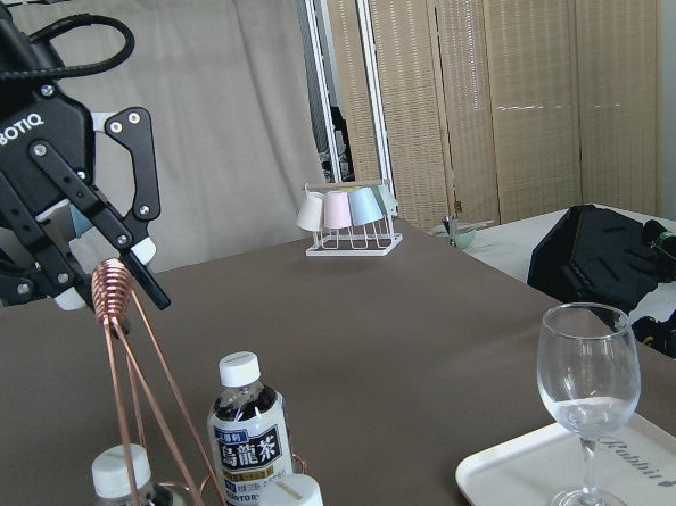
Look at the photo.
depth at the spot at pixel (543, 191)	94.1 inches
the spot at pixel (674, 289) depth value	42.4 inches
estimated 3D distance, the spot at pixel (543, 191) to the spot at pixel (369, 24)	52.4 inches
depth at the spot at pixel (369, 24)	56.1 inches
d(the spot at pixel (665, 474), the spot at pixel (314, 440))	14.7 inches
the spot at pixel (248, 213) / the spot at pixel (191, 454) distance	60.0 inches
the spot at pixel (248, 213)/the spot at pixel (191, 454) closer to camera	the spot at pixel (191, 454)
